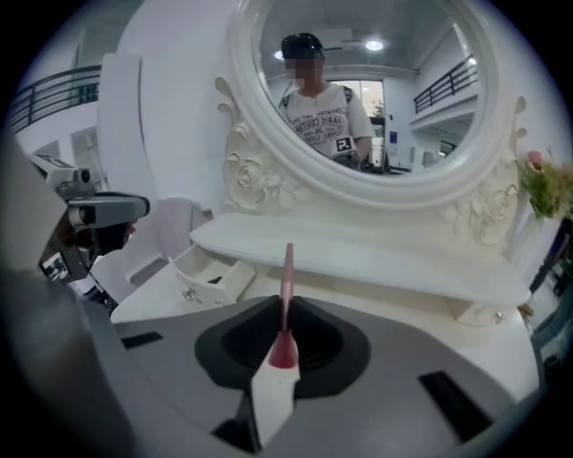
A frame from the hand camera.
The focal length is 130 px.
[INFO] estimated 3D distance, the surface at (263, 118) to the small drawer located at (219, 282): 0.27 m
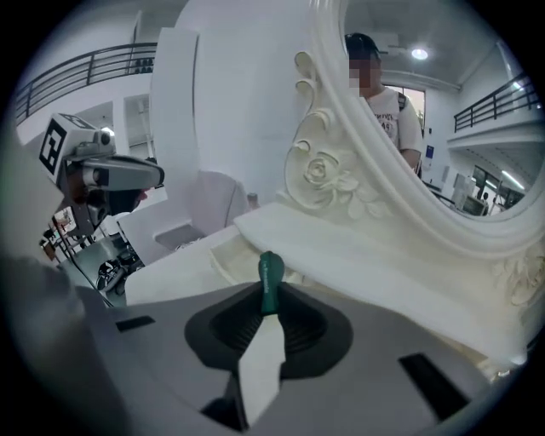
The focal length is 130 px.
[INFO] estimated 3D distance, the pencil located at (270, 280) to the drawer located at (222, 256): 0.16 m
